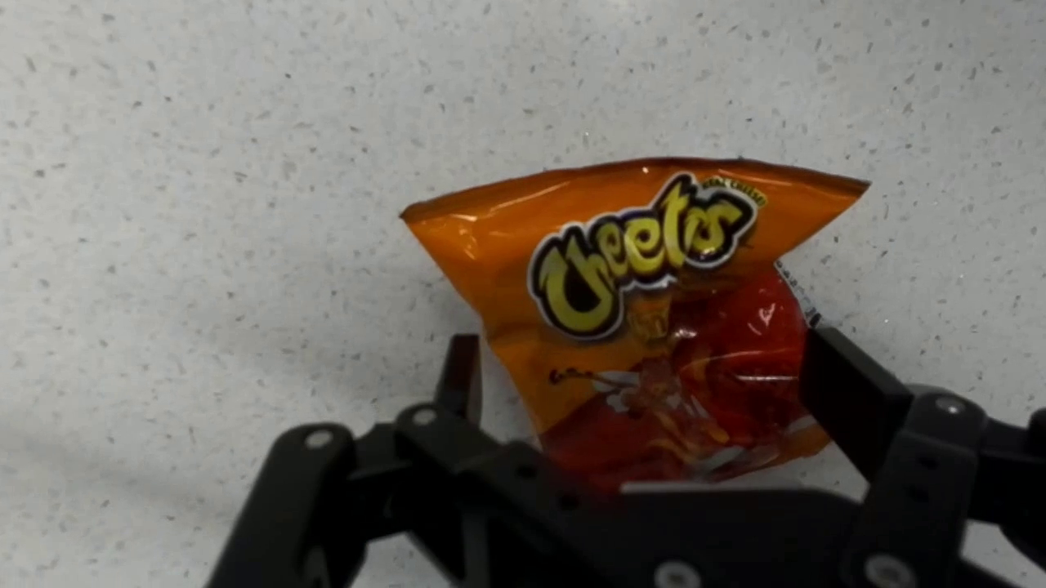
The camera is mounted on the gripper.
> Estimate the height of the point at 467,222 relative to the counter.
23 millimeters
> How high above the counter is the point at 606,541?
127 millimeters
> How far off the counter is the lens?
191 millimeters
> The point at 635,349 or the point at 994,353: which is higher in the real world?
The point at 635,349
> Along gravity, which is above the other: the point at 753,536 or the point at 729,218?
The point at 753,536
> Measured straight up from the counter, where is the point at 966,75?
0 millimeters
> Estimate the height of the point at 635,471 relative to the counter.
24 millimeters
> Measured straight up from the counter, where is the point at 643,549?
130 millimeters
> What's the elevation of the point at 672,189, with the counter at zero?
41 millimeters
